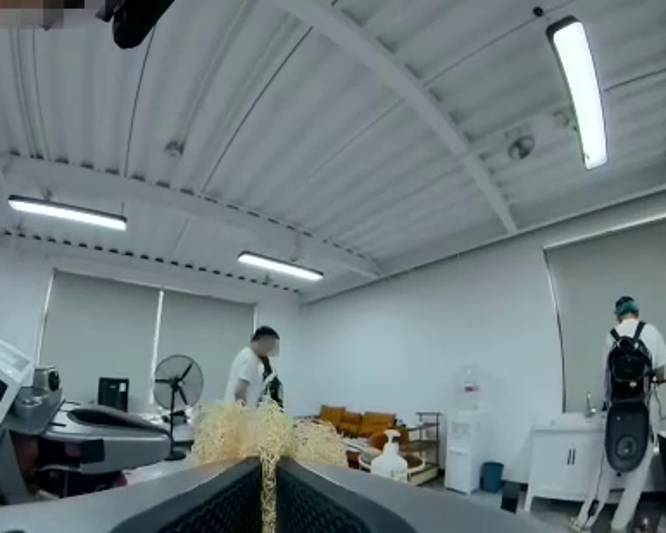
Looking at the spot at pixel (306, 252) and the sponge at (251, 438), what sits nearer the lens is the sponge at (251, 438).
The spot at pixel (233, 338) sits 3.84 meters from the camera.
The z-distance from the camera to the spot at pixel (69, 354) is 2.14 meters.
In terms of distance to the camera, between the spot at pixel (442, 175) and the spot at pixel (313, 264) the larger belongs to the spot at pixel (313, 264).
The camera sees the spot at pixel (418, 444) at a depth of 2.59 meters.
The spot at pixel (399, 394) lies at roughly 3.21 meters from the camera.
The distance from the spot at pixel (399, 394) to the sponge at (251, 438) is 3.63 meters.
